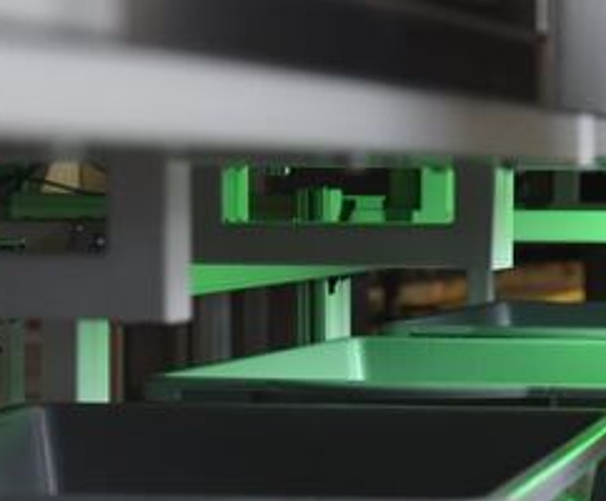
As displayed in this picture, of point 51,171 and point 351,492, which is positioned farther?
point 51,171

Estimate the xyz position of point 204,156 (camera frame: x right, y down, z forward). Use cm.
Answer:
(-5, -5, 118)

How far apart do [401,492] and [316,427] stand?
9 cm

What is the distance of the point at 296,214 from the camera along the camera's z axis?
3307 millimetres

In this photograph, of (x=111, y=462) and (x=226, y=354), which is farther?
(x=226, y=354)

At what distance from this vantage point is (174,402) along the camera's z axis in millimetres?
1852

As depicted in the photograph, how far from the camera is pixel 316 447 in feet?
5.87

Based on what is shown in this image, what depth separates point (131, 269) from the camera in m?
1.04

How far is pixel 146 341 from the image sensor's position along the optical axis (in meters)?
6.08

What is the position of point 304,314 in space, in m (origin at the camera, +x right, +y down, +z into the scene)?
(0.00, 0.10, 3.51)

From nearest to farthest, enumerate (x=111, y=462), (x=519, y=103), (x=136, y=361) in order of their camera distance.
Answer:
(x=519, y=103) → (x=111, y=462) → (x=136, y=361)

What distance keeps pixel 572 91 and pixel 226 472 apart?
2.29 ft

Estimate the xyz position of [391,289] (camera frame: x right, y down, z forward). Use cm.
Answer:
(29, 13, 714)

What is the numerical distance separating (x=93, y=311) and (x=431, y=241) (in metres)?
1.25

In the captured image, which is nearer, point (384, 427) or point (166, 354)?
point (384, 427)

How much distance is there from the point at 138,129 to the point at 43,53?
56 mm

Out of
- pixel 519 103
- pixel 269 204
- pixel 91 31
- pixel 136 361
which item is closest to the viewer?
pixel 91 31

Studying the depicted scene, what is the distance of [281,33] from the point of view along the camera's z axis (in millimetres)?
772

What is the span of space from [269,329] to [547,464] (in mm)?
3586

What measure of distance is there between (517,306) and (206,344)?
103cm

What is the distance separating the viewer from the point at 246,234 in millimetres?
2257

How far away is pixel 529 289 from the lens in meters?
8.03

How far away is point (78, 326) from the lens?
223cm
